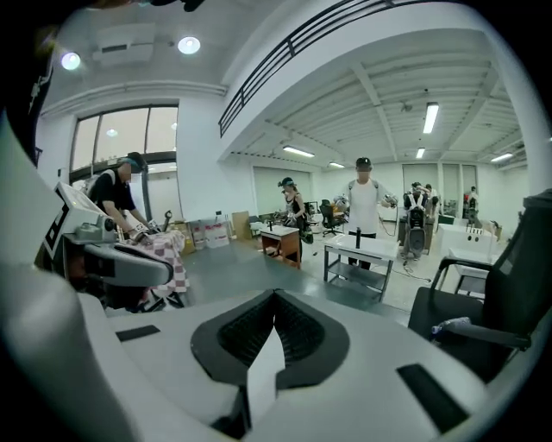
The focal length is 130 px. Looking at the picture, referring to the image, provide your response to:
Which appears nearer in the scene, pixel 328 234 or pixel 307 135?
pixel 307 135

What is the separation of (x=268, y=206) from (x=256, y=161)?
1.702m

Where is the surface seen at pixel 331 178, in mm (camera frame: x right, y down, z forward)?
(2523, -2150, 5477)

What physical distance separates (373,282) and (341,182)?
5145 millimetres

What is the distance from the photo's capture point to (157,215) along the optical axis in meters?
2.828

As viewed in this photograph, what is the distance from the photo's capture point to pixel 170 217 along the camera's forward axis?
7.629 feet

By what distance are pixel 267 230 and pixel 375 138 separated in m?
3.913

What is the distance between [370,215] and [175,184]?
173.50 inches

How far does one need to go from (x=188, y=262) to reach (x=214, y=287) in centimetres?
118.9

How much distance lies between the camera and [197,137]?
2975 mm

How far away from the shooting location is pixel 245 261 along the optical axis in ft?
7.475

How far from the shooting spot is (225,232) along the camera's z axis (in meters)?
3.148

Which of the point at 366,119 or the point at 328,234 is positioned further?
the point at 328,234

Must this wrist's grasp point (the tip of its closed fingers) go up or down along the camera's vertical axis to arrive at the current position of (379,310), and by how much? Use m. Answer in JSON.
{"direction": "down", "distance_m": 0.704}

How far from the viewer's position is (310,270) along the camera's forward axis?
2.222 metres

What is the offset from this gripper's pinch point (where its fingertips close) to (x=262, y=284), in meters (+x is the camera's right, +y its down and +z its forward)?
(-0.167, 0.703, 1.477)

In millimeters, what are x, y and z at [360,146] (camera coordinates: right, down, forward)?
(2740, -2562, 3396)

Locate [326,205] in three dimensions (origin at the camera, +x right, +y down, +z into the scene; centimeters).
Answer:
(145.7, -56.8, 361.6)

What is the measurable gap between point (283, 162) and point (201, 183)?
10.422 feet

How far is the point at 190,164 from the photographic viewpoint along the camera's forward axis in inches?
119.06

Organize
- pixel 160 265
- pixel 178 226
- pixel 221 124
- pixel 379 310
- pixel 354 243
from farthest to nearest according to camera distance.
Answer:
pixel 221 124, pixel 178 226, pixel 354 243, pixel 379 310, pixel 160 265

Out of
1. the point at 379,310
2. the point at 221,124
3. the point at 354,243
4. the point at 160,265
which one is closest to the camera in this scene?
the point at 160,265

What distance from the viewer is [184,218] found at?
3.097 meters

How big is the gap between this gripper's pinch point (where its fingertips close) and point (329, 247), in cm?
139.4

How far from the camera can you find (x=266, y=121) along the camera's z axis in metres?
2.225

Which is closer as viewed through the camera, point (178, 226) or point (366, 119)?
point (366, 119)

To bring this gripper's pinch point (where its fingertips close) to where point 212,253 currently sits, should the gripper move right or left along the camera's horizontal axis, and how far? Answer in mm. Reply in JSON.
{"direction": "left", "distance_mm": 1425}
